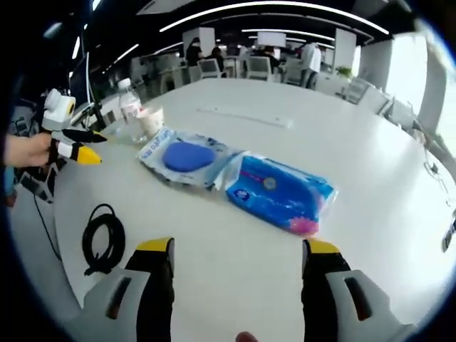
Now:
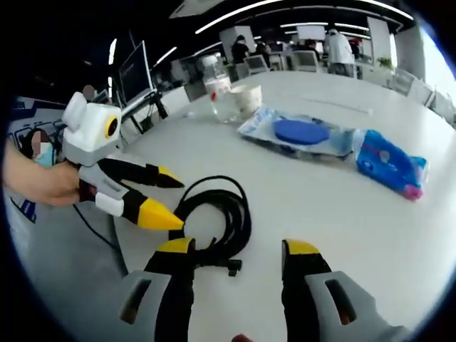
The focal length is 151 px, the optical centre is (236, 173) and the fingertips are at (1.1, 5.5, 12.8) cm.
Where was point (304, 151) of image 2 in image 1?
[175, 181]
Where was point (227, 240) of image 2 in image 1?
[107, 253]
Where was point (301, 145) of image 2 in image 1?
[177, 173]
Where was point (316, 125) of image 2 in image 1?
[209, 146]
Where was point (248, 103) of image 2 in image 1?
[148, 128]
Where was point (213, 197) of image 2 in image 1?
[104, 218]
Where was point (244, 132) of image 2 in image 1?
[142, 157]
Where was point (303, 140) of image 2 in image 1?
[182, 167]
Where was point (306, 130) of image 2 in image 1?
[191, 155]
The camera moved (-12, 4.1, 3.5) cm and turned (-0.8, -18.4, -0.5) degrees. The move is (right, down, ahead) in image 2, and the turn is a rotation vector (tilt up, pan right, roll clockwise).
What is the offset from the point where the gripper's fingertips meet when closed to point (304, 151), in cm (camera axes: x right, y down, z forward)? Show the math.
Same point in image 1: (175, 181)
Lens distortion: too large to triangulate
Estimated depth ≈ 20.2 cm
Right of the camera ≈ 9.9 cm
Down from the camera ≈ -3.3 cm
From the fingertips = (right, down, depth) - fingertips = (9.9, -3.3, 20.2) - (1.1, 5.5, 12.8) = (8.8, -8.8, 7.4) cm
Between the fingers? no
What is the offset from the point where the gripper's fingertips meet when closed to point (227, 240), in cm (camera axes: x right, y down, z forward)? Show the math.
Same point in image 1: (107, 253)
Lens distortion: too large to triangulate
Estimated depth ≈ 14.5 cm
Right of the camera ≈ -0.9 cm
Down from the camera ≈ 6.9 cm
From the fingertips = (right, down, depth) - fingertips = (-0.9, 6.9, 14.5) - (1.1, 5.5, 12.8) = (-2.0, 1.4, 1.7) cm
Between the fingers? no
